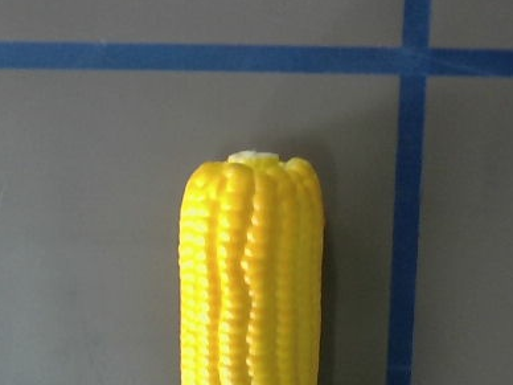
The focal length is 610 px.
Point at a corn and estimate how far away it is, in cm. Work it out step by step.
Pixel: (250, 244)
Edges: (181, 356), (318, 361)
Size in the image = √((318 - 181)² + (361 - 356)²) = 137 px
Physical size ≈ 4.6 cm
Depth = focal length × physical size / size in the image = 610 × 4.6 / 137 = 20.5 cm
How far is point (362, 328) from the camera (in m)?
0.24
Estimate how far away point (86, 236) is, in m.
0.24
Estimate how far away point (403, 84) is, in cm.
22.3
